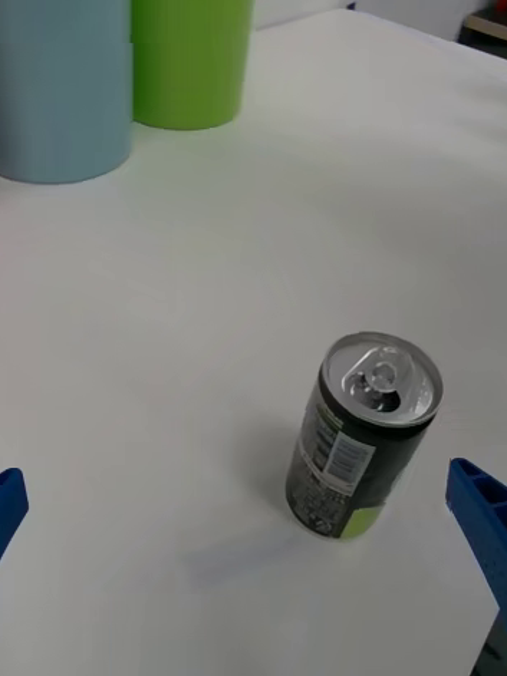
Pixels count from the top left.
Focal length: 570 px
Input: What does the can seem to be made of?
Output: It seems to be made of metal.
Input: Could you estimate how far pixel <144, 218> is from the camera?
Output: about 480 millimetres
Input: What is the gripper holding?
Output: The gripper isn't holding anything.
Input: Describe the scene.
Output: A small, dark drink can with a silver top stands on a white surface between two blue gripper fingers. Behind it, at the upper left, are a light blue container and a green one.
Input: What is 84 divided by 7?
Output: 12
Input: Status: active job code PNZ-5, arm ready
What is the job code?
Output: PNZ-5
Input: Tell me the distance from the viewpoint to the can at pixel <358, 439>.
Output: about 236 millimetres
